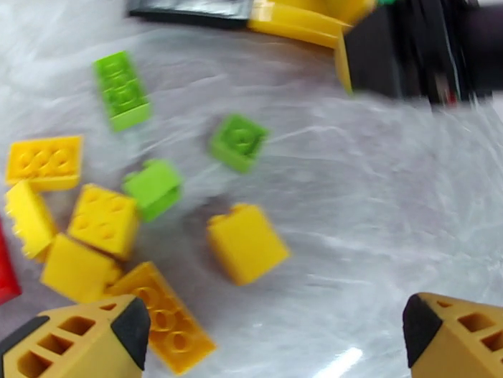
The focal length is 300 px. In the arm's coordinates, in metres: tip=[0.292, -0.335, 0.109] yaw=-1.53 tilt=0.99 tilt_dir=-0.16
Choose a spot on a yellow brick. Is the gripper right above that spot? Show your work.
Yellow brick: pixel (103, 222)
Where the gripper would land: (232, 311)
Gap right in the picture ≈ -0.081 m
Gap up in the picture ≈ 0.038 m
Picture right, in the arm's axes = (cos(yaw), sin(yaw)) = (cos(-1.53), sin(-1.53)) = (0.041, -0.999)
Picture up, in the arm's axes = (-sin(yaw), cos(yaw)) = (0.999, 0.041)
Move = gap right * picture right + gap up * picture up = -0.081 * (0.041, -0.999) + 0.038 * (0.999, 0.041) = (0.035, 0.082) m
Target = tip + move = (0.292, -0.335) + (0.035, 0.082) = (0.327, -0.253) m
Length of the move = sqrt(0.035^2 + 0.082^2) = 0.089 m
Lined up (within 0.02 m)? 0.089 >= 0.02, so no
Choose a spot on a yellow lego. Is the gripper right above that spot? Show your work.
Yellow lego: pixel (245, 243)
Where the gripper would land: (232, 311)
Gap right in the picture ≈ 0.001 m
Gap up in the picture ≈ 0.040 m
Picture right, in the arm's axes = (cos(yaw), sin(yaw)) = (cos(-1.53), sin(-1.53)) = (0.041, -0.999)
Picture up, in the arm's axes = (-sin(yaw), cos(yaw)) = (0.999, 0.041)
Move = gap right * picture right + gap up * picture up = 0.001 * (0.041, -0.999) + 0.040 * (0.999, 0.041) = (0.040, 0.001) m
Target = tip + move = (0.292, -0.335) + (0.040, 0.001) = (0.332, -0.334) m
Length of the move = sqrt(0.040^2 + 0.001^2) = 0.040 m
Lined up (within 0.02 m)? 0.040 >= 0.02, so no
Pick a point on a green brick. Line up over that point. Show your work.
Green brick: pixel (123, 93)
Where the gripper would land: (232, 311)
Gap right in the picture ≈ -0.096 m
Gap up in the picture ≈ 0.138 m
Picture right, in the arm's axes = (cos(yaw), sin(yaw)) = (cos(-1.53), sin(-1.53)) = (0.041, -0.999)
Picture up, in the arm's axes = (-sin(yaw), cos(yaw)) = (0.999, 0.041)
Move = gap right * picture right + gap up * picture up = -0.096 * (0.041, -0.999) + 0.138 * (0.999, 0.041) = (0.134, 0.102) m
Target = tip + move = (0.292, -0.335) + (0.134, 0.102) = (0.426, -0.233) m
Length of the move = sqrt(0.134^2 + 0.102^2) = 0.168 m
Lined up before moving (within 0.02 m)? 0.168 >= 0.02, so no
